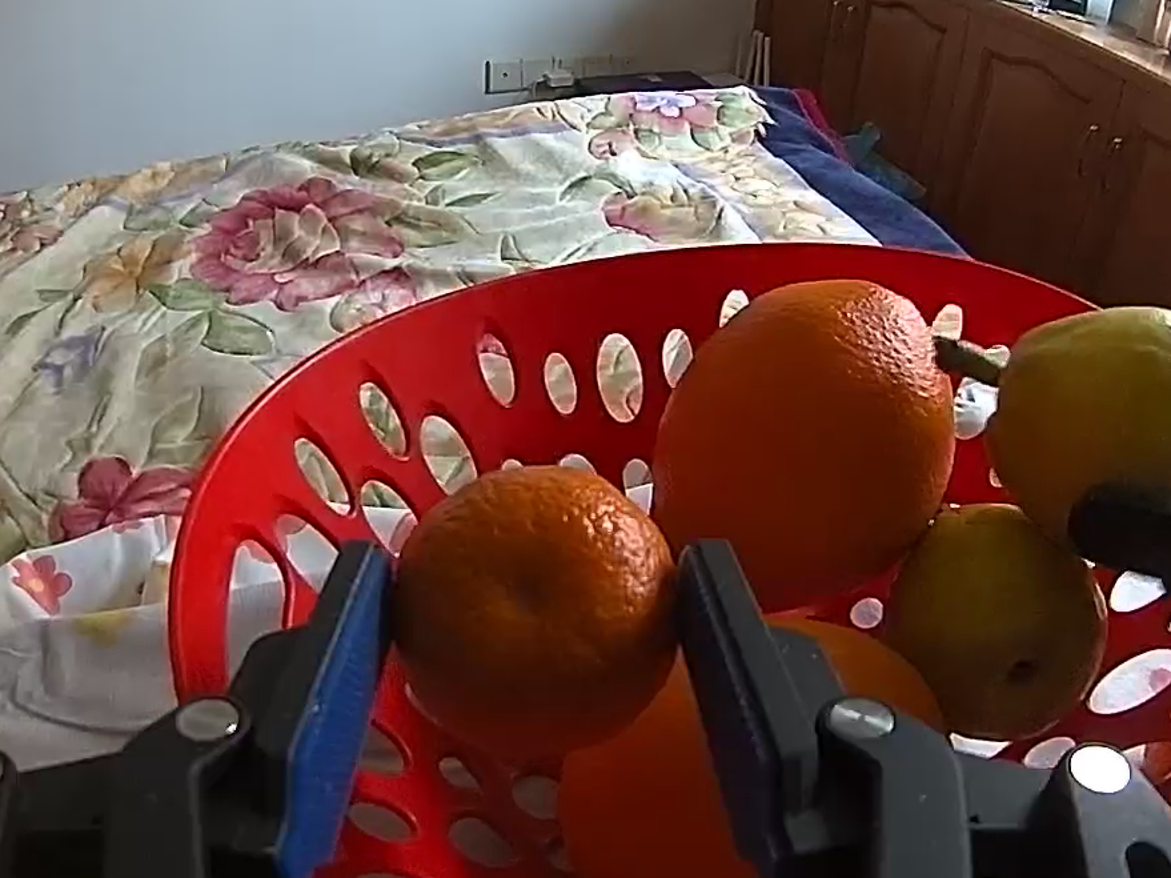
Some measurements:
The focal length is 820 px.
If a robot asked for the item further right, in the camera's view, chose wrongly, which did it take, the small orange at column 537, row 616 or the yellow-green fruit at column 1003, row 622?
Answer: the small orange
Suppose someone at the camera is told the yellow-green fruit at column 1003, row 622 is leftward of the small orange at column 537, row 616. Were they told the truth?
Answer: no
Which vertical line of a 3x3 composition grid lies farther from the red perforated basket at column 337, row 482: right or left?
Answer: right
